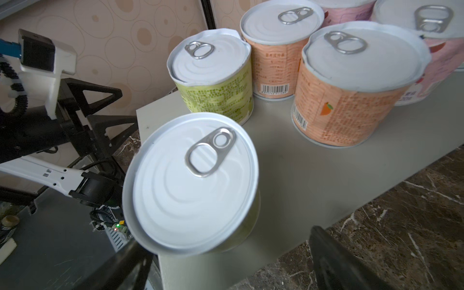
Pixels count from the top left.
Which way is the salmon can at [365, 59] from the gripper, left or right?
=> Right
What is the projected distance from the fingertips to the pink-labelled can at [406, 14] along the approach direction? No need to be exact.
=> Approximately 9 centimeters
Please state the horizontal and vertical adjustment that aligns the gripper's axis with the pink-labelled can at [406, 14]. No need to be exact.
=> Right 14 centimeters / up 11 centimeters
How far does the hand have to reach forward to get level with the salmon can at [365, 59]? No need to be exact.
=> Approximately 6 centimeters
